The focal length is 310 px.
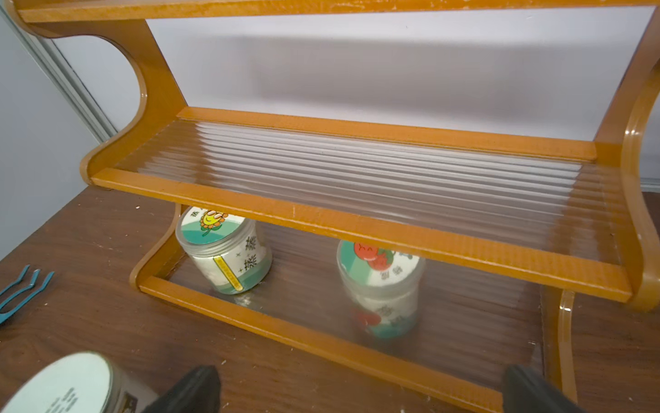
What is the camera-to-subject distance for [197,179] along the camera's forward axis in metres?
0.31

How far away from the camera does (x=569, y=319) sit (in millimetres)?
271

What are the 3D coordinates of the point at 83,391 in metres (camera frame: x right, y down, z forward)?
(-0.188, 0.132, 0.245)

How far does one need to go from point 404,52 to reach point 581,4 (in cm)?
30.6

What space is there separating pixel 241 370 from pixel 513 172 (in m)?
0.33

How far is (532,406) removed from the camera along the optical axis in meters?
0.08

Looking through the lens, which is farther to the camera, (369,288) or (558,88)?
(558,88)

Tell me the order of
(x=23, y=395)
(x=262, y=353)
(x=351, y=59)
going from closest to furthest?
1. (x=23, y=395)
2. (x=262, y=353)
3. (x=351, y=59)

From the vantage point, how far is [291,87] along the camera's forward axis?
50.2 centimetres

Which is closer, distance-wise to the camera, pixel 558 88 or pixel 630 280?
pixel 630 280

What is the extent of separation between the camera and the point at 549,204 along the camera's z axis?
22.5 cm

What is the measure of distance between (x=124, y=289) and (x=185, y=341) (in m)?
0.14

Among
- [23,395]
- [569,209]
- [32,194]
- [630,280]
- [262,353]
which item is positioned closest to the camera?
[630,280]

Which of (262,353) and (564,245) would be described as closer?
(564,245)

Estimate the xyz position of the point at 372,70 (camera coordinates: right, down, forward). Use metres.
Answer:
(0.063, -0.183, 0.440)

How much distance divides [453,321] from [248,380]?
229 mm

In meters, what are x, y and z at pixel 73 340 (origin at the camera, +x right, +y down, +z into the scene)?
(-0.317, 0.155, 0.397)

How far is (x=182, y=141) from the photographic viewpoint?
371 millimetres

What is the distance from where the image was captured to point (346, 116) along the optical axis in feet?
1.63

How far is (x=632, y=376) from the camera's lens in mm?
267

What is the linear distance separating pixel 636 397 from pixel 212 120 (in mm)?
511

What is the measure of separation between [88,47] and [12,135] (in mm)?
195

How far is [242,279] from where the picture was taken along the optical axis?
0.37 metres
